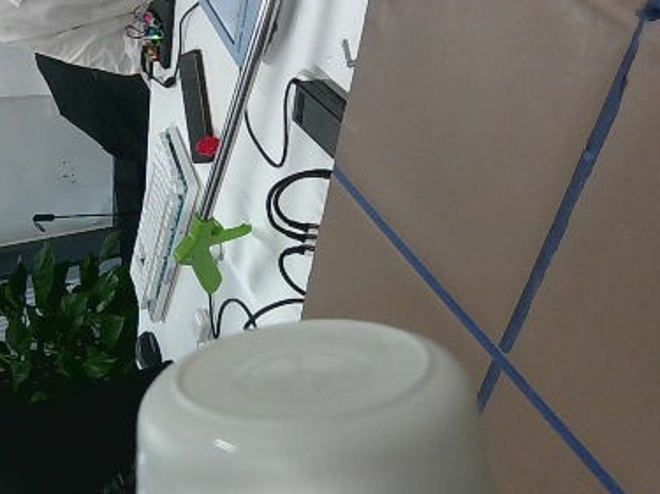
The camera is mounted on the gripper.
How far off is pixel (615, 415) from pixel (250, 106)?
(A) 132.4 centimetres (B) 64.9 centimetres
B
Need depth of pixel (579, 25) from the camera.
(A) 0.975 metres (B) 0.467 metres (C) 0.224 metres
B
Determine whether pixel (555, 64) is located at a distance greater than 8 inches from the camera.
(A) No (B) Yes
B
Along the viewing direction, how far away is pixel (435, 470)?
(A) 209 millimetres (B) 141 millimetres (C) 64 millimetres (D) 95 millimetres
B
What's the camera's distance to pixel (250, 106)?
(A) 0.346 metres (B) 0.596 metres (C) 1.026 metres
C
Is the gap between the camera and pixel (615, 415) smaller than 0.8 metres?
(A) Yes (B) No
A
